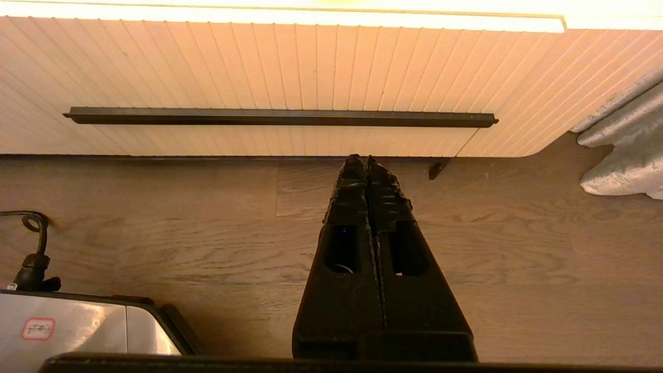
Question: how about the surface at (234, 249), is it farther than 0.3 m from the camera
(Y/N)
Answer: Y.

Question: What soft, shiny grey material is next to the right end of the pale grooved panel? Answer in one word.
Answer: Fabric

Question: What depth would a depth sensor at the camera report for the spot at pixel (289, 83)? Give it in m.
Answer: 0.41 m.

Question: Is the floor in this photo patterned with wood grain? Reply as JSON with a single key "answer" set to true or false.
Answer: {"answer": true}

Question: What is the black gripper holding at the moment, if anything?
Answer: The gripper isn't holding anything.

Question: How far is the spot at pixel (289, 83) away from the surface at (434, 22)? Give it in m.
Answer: 0.18 m.

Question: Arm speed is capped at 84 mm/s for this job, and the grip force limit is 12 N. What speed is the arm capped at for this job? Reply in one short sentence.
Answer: The arm speed is capped at 84 mm/s.

